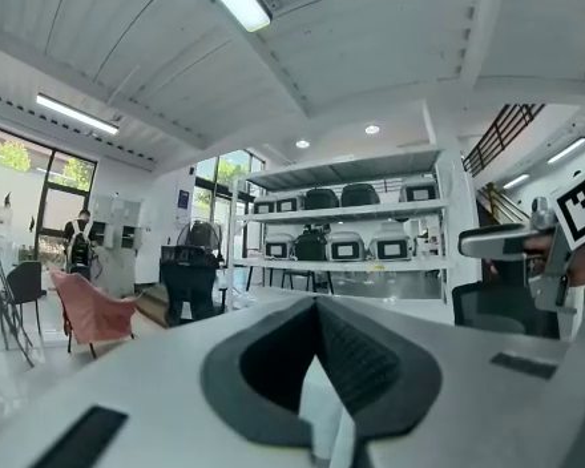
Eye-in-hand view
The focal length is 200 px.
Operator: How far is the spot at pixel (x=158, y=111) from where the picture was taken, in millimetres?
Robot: Approximately 2203 millimetres
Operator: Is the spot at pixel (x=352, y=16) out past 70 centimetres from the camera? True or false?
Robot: True
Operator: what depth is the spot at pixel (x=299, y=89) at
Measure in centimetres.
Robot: Approximately 191.6 centimetres
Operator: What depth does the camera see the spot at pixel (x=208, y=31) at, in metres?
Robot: Approximately 1.128 metres
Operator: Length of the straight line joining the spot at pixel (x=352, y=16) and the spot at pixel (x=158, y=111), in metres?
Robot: Approximately 2.654 metres
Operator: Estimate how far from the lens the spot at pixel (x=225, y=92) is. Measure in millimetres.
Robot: Approximately 1958 millimetres
